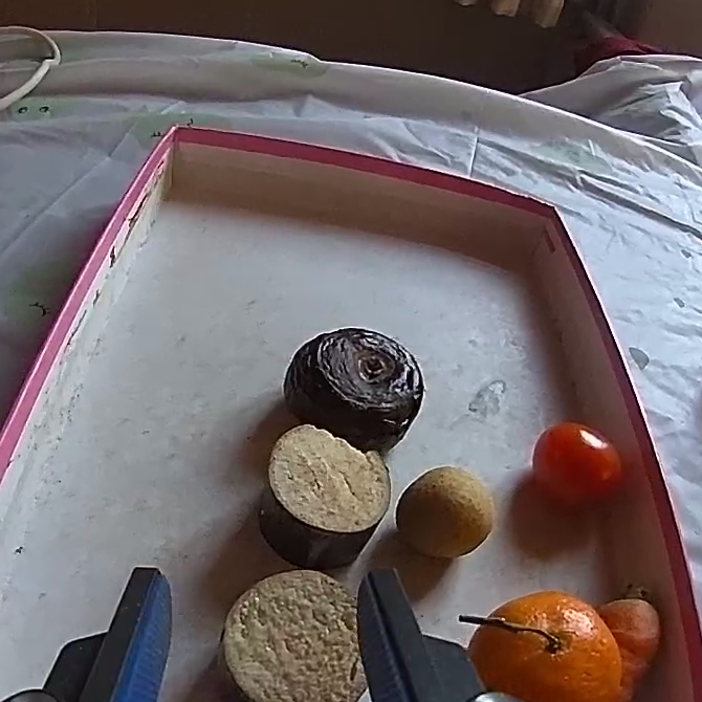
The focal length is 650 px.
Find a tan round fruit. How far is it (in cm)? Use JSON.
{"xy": [442, 512], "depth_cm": 16.5}
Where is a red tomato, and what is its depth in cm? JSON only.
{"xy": [576, 465], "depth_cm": 17.8}
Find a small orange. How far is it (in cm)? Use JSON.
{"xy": [547, 650], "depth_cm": 12.6}
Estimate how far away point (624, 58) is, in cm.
63.1
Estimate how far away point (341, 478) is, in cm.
16.3
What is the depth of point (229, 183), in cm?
28.2
